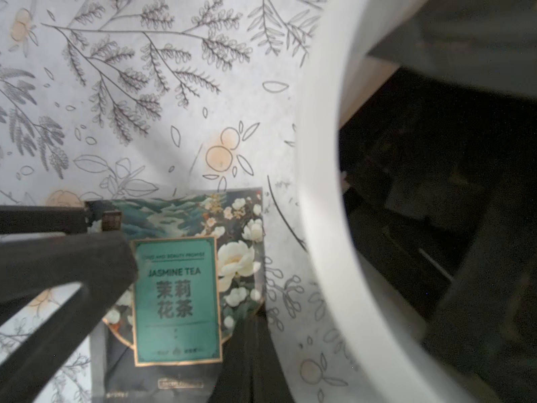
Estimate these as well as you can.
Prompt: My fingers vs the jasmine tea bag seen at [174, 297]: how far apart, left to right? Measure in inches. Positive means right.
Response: -1.3

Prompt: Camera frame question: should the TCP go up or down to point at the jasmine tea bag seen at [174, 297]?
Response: up

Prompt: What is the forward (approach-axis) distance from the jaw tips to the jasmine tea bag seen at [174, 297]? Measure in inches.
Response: 0.3

